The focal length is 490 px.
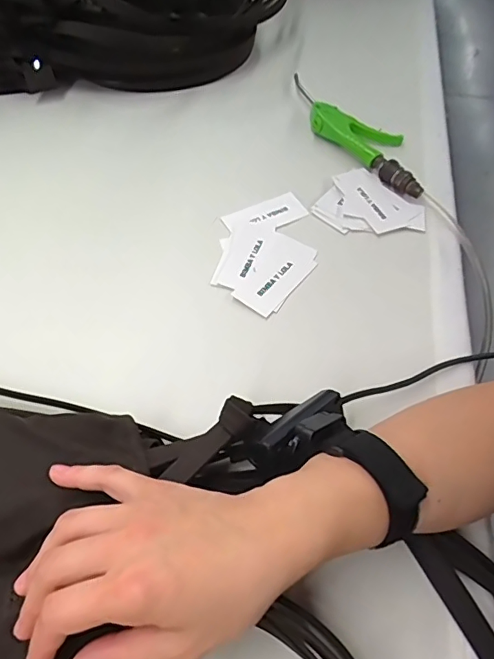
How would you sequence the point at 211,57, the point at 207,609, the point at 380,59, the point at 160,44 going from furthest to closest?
the point at 380,59 > the point at 211,57 > the point at 160,44 > the point at 207,609

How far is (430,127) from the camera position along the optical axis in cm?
67.6

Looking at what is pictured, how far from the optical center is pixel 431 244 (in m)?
0.491

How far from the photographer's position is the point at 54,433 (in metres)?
0.307

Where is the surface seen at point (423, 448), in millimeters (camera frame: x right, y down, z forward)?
(101, 68, 280)

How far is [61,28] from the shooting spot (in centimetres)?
59.6

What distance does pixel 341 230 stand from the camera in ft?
1.632

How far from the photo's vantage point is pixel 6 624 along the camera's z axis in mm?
265

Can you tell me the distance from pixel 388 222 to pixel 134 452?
0.346 m

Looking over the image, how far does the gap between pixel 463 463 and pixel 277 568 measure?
12.1cm

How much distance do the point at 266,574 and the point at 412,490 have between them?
9.0 cm

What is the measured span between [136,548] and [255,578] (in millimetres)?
58

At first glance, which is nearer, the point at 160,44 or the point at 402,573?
the point at 402,573

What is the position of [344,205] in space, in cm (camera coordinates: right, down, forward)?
(10.4, -13.1, 51.8)

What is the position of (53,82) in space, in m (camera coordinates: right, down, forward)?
(-0.250, -0.318, 0.631)

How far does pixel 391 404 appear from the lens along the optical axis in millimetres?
374

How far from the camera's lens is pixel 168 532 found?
9.31 inches

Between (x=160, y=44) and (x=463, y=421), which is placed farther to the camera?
(x=160, y=44)

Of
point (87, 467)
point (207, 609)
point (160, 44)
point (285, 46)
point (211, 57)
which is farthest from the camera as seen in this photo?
point (285, 46)

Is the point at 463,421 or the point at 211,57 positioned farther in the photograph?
the point at 211,57

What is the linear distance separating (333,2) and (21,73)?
62.5 cm

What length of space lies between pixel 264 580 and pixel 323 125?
0.519 metres

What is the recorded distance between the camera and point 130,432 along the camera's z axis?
0.319 meters
